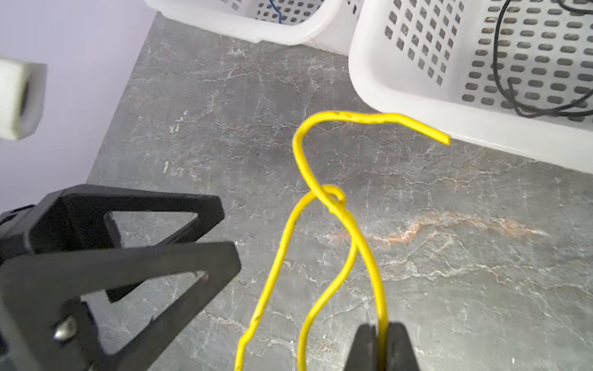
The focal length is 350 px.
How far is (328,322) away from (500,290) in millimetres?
145

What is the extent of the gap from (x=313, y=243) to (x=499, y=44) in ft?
0.754

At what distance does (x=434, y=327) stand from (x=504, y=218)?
0.303 ft

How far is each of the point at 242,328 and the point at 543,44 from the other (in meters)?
0.354

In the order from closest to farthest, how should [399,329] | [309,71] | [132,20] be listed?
1. [399,329]
2. [309,71]
3. [132,20]

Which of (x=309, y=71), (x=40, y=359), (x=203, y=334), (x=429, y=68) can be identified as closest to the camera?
(x=40, y=359)

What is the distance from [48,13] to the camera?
1.851 ft

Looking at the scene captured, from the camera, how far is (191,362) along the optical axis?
1.335ft

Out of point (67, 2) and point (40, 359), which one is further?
point (67, 2)

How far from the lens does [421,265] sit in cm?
27.1

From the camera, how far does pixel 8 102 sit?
6.38 inches

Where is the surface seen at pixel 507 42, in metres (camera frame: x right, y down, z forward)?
(0.168, -0.106, 0.243)

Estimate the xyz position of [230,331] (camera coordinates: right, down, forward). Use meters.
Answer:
(-0.057, 0.129, 0.381)

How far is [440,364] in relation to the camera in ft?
0.827

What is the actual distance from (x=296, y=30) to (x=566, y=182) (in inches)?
8.50

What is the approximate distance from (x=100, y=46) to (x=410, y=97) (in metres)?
0.583

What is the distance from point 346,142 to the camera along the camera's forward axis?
333 mm

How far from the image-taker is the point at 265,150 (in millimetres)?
397

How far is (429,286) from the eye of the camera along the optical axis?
0.264m

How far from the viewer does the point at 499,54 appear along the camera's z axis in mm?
245

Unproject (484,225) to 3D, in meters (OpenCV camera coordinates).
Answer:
(0.140, 0.029, 0.244)

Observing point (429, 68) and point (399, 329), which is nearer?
point (399, 329)
